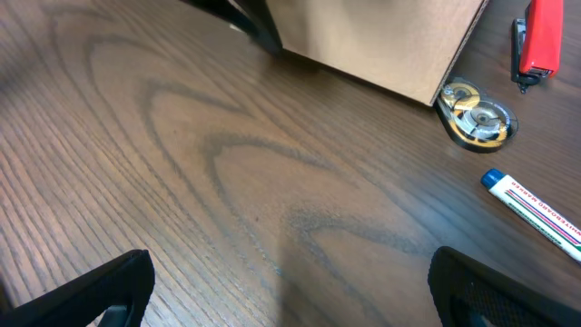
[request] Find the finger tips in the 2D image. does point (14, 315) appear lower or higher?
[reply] Lower
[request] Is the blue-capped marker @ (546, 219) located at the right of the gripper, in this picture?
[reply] Yes
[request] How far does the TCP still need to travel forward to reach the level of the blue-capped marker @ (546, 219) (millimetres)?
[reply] 78 mm
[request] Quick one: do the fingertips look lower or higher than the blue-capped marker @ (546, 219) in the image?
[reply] Lower
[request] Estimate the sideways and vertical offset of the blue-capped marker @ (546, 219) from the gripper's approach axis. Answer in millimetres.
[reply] Right by 158 mm, down by 35 mm
